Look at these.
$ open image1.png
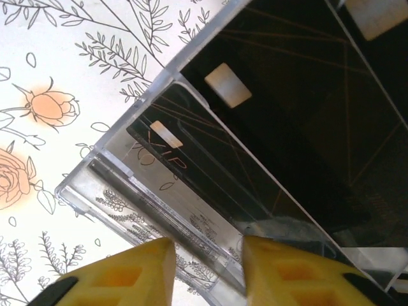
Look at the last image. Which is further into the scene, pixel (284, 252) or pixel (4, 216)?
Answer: Pixel (4, 216).
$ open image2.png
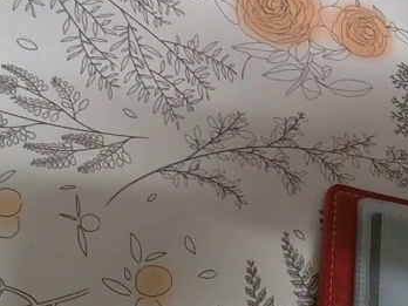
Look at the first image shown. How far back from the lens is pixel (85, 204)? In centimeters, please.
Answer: 11.9cm.
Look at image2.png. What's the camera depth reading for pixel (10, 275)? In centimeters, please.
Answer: 15.2cm.
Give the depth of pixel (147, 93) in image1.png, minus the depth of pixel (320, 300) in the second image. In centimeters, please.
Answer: -4.1cm.
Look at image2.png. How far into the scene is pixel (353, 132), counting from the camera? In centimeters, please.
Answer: 19.4cm.
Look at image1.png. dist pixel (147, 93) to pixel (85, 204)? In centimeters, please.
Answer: 6.1cm.
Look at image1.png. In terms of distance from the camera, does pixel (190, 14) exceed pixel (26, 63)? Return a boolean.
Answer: True
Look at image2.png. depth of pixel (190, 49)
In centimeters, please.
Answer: 19.0cm.
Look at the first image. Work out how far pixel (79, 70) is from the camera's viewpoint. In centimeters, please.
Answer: 11.3cm.
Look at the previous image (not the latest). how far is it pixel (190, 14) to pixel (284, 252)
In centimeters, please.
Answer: 11.8cm.
